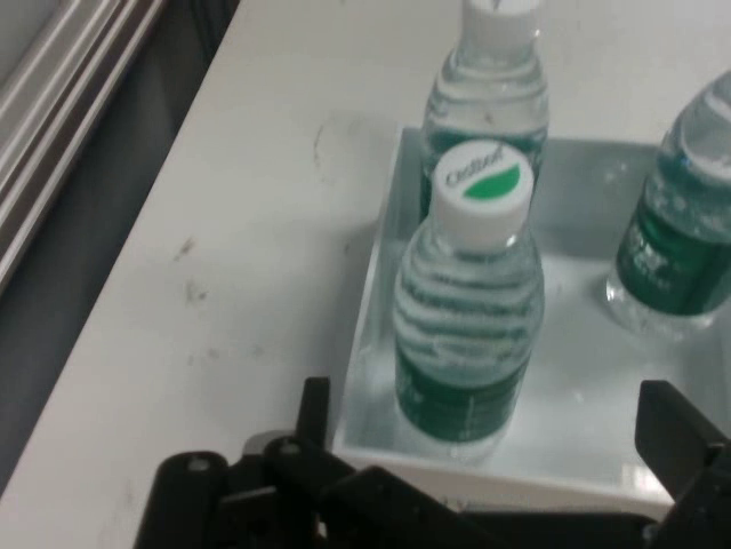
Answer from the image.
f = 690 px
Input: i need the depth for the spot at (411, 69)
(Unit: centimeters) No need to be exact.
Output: 55 cm
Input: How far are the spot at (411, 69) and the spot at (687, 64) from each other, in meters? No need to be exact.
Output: 0.21 m
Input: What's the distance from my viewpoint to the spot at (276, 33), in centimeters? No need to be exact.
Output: 58 cm
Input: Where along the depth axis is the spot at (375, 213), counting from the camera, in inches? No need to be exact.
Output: 18 in
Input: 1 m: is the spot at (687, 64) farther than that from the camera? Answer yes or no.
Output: no
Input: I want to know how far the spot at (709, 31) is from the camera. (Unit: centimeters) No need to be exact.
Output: 55 cm
